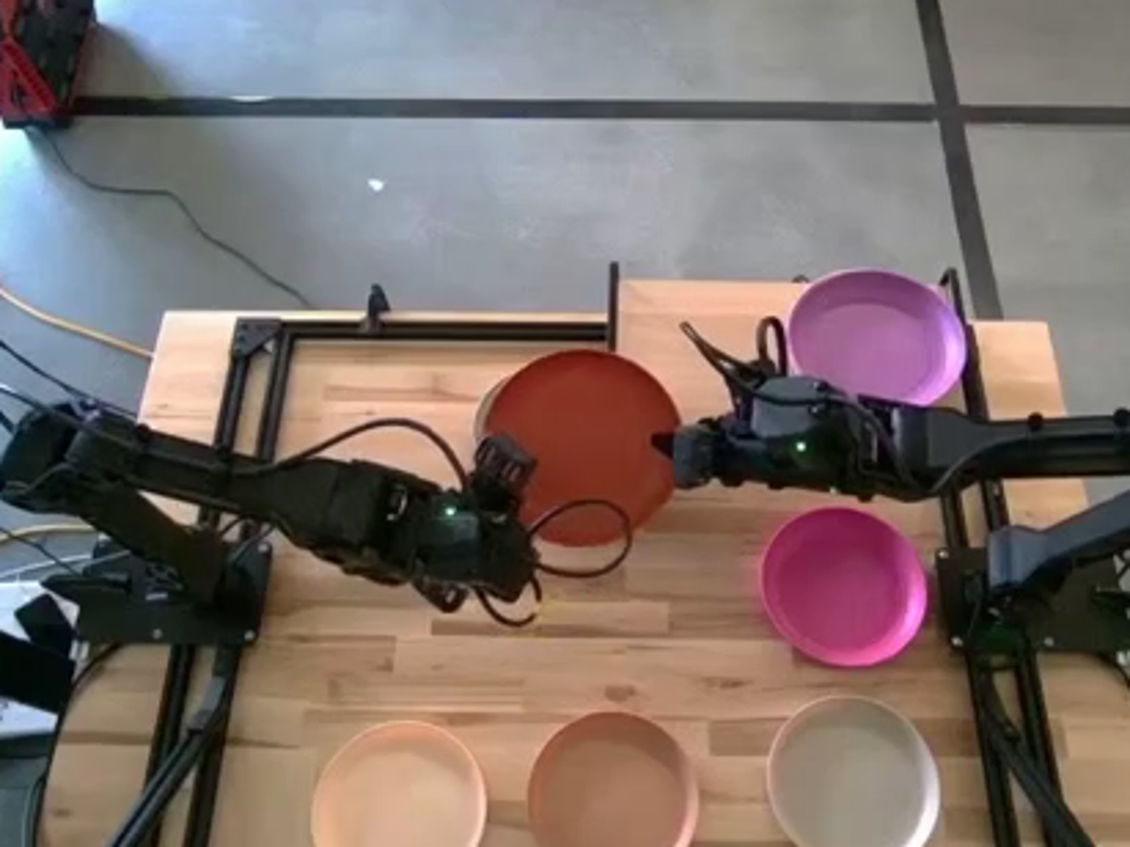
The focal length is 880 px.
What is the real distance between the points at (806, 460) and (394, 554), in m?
0.340
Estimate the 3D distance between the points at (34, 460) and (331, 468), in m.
0.230
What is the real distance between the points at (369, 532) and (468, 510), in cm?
13.7
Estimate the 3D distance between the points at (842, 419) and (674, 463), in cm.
14.9
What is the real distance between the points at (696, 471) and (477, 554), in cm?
21.2
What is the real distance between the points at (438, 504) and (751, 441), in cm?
28.6
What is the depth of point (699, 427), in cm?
76.0
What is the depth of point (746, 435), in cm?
79.8
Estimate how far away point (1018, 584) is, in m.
0.890
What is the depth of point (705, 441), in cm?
76.1
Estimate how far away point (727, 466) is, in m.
0.811
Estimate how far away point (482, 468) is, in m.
0.784
